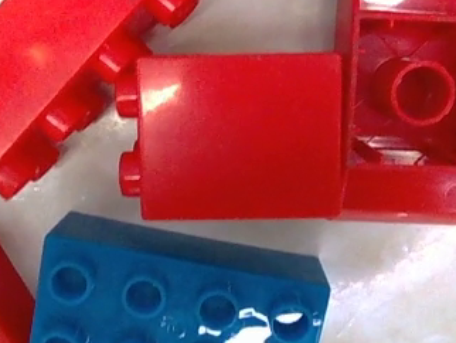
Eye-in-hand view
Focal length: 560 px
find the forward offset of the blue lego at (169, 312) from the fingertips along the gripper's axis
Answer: 2.1 centimeters
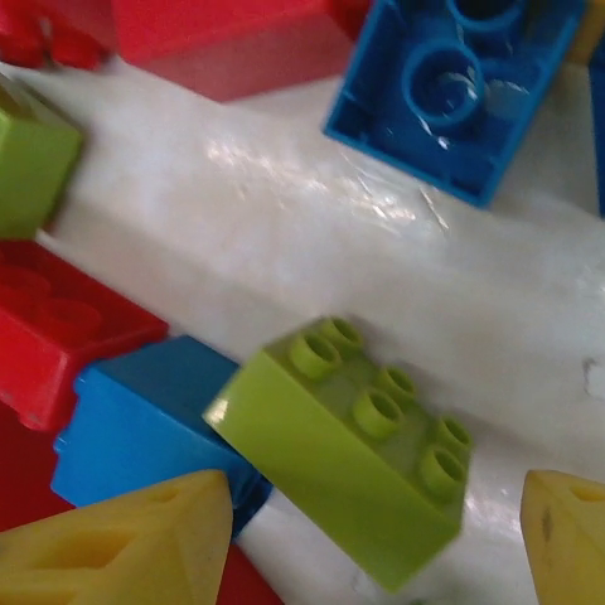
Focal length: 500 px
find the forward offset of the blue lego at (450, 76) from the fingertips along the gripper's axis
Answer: 3.0 centimeters
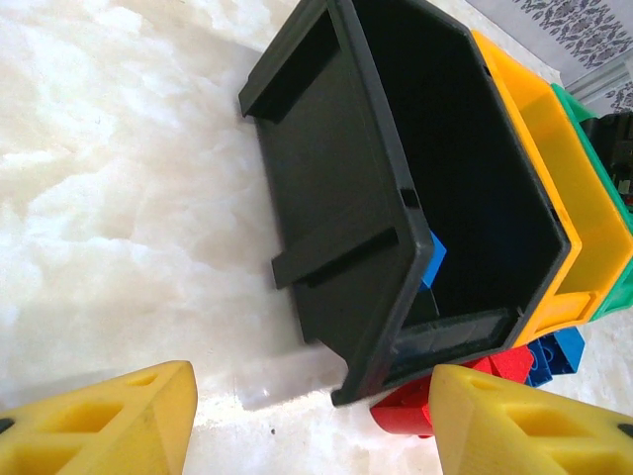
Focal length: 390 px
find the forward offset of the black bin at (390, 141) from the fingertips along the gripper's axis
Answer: 5.2 centimeters
